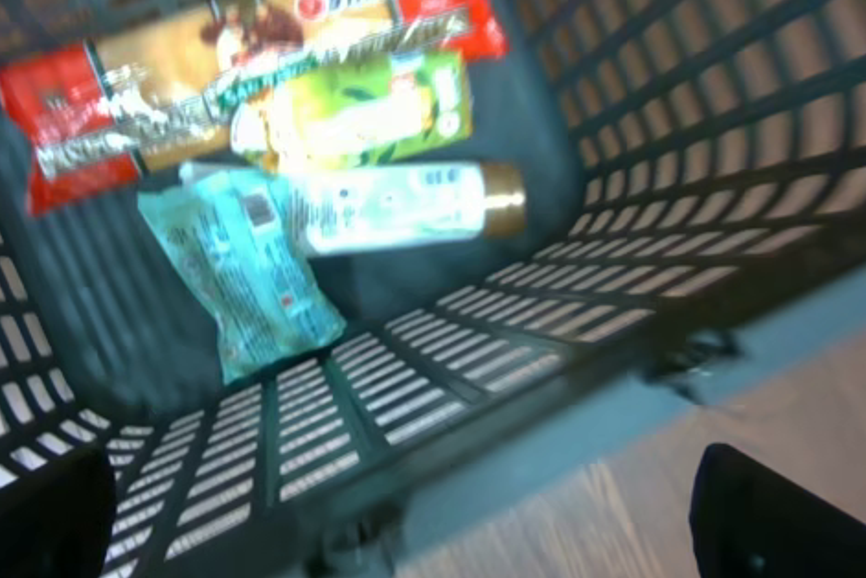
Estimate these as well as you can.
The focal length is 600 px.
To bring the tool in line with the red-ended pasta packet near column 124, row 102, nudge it left.
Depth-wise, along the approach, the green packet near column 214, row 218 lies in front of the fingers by 9 inches.
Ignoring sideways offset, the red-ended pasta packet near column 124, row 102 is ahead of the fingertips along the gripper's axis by 10 inches.
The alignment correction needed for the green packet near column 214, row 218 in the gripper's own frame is 4 inches to the left and 2 inches down.
